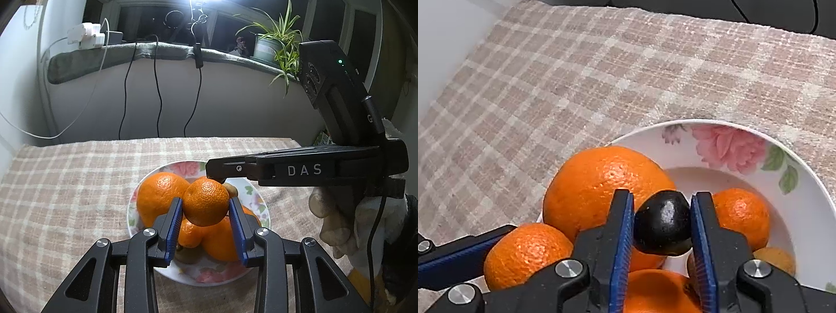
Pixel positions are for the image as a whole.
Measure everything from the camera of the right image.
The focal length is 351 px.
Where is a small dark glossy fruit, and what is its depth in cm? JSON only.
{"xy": [663, 224], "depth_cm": 11.5}
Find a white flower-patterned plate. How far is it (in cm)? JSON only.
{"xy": [819, 210], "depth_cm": 15.1}
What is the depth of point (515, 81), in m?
0.370
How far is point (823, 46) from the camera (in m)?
0.246
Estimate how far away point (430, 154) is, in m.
0.353
